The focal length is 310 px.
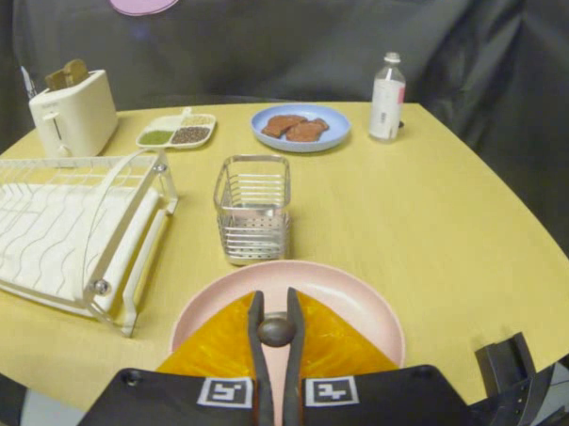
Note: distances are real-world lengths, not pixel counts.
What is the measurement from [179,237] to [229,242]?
0.10 m

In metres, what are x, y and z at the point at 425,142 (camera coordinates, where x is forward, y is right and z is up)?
(0.603, 0.307, 0.167)

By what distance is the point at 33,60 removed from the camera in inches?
25.59

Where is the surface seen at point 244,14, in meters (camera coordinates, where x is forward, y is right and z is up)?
(0.643, -0.103, 0.591)

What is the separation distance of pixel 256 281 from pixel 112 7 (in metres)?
0.91

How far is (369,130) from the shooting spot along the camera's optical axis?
0.60m

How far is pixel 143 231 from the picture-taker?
0.39m

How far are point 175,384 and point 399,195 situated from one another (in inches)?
18.59

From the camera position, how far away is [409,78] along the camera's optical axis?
0.77 metres

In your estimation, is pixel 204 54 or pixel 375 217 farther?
pixel 204 54

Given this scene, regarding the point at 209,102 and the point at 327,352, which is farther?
the point at 209,102

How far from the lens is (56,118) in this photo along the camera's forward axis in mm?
436

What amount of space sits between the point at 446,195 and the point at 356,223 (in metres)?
0.18

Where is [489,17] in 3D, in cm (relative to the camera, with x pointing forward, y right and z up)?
(57.8, 63.1, 63.7)

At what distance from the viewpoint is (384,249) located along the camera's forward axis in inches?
15.61

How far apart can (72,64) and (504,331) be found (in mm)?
900

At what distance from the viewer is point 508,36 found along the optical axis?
60.3 cm

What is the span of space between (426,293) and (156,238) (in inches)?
14.31

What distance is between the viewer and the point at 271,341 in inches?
4.22

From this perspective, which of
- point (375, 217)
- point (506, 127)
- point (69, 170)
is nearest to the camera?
point (375, 217)

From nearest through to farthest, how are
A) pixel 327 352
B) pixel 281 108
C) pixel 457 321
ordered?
pixel 327 352
pixel 457 321
pixel 281 108

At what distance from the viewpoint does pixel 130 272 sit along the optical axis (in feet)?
1.10
